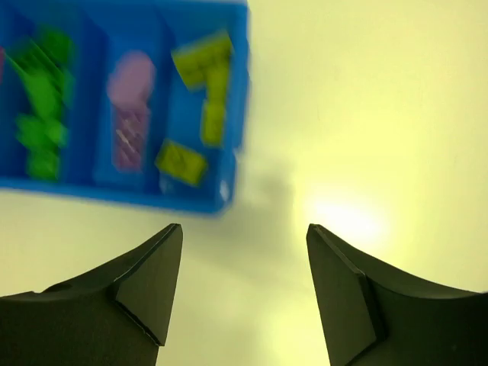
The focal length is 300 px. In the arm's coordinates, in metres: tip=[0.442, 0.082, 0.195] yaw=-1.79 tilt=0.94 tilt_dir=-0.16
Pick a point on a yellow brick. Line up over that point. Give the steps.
Yellow brick: pixel (177, 160)
Going straight down, the gripper lands at: (260, 218)
Error right in the picture ≈ -0.089 m
Error up in the picture ≈ 0.065 m
Picture right, in the arm's axes = (cos(yaw), sin(yaw)) = (cos(-1.79), sin(-1.79)) = (-0.217, -0.976)
Picture up, in the arm's axes = (-sin(yaw), cos(yaw)) = (0.976, -0.217)
Move = error right × picture right + error up × picture up = -0.089 × (-0.217, -0.976) + 0.065 × (0.976, -0.217) = (0.083, 0.073) m
Goal = tip + move = (0.442, 0.082) + (0.083, 0.073) = (0.525, 0.155) m
Length of the move = √(0.083² + 0.073²) = 0.111 m
Lined up to begin with (within 0.02 m)? 0.111 ≥ 0.02, so no
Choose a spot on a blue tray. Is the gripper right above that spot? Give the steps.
Blue tray: pixel (105, 30)
Going straight down, the gripper lands at: (260, 218)
Error right in the picture ≈ -0.160 m
Error up in the picture ≈ 0.203 m
Picture right, in the arm's axes = (cos(yaw), sin(yaw)) = (cos(-1.79), sin(-1.79)) = (-0.217, -0.976)
Picture up, in the arm's axes = (-sin(yaw), cos(yaw)) = (0.976, -0.217)
Move = error right × picture right + error up × picture up = -0.160 × (-0.217, -0.976) + 0.203 × (0.976, -0.217) = (0.233, 0.112) m
Goal = tip + move = (0.442, 0.082) + (0.233, 0.112) = (0.675, 0.194) m
Length of the move = √(0.233² + 0.112²) = 0.259 m
Lined up (within 0.02 m)? 0.259 ≥ 0.02, so no
